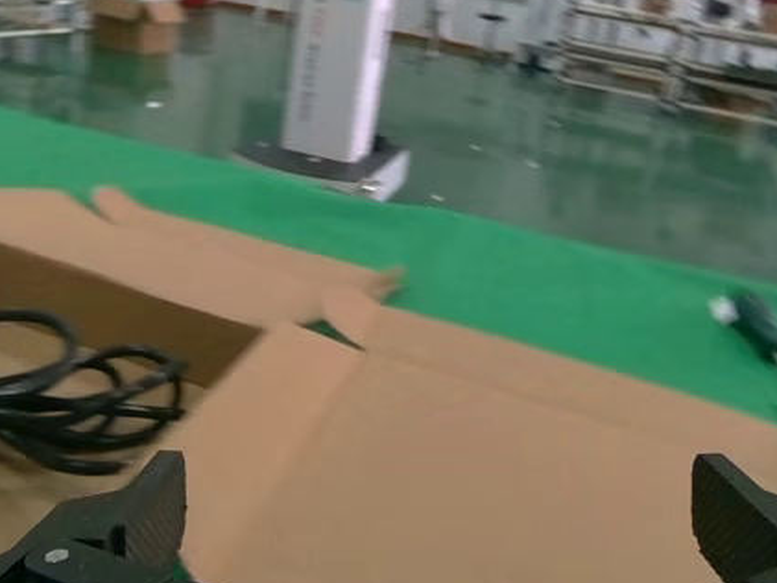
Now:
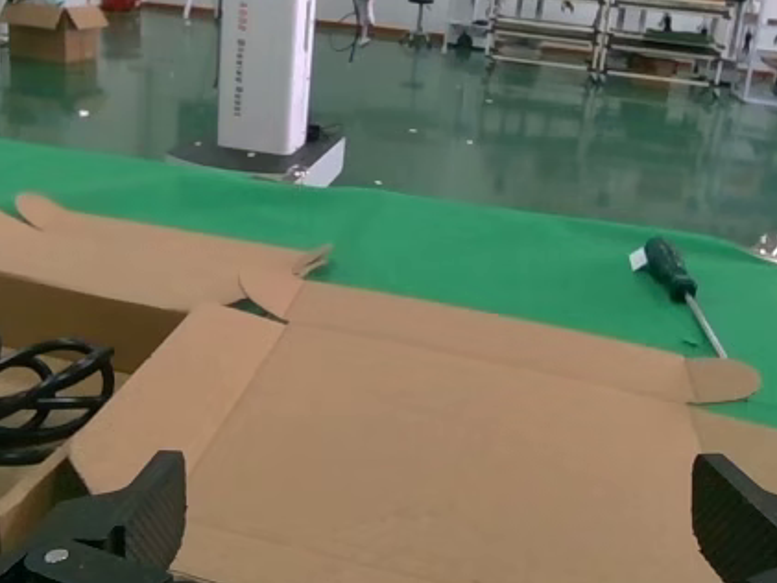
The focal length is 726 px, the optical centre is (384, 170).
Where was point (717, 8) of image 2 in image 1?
out of view
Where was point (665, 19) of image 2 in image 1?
[744, 54]
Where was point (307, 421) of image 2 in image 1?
[383, 461]
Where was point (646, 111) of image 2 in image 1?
[718, 147]
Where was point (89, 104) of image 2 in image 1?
[160, 96]
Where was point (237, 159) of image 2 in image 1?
[298, 162]
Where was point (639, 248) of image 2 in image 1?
[720, 296]
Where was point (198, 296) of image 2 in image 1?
[273, 312]
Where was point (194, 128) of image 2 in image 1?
[258, 127]
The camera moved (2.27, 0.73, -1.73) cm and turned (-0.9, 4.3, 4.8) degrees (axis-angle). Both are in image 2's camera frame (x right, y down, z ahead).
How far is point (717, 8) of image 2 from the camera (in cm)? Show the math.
Same point in image 1: out of view, so can't triangulate
Depth by eye ≈ 574.2 cm
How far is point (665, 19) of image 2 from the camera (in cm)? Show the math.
Same point in image 1: (744, 54)
Lens distortion: small
Corrected for the turn = (744, 54) rotated by (0.9, -4.3, -4.8) degrees = (668, 20)
Shift in x = 668 - 665 = 3 px, too small to triangulate
Depth by eye ≈ 597.8 cm
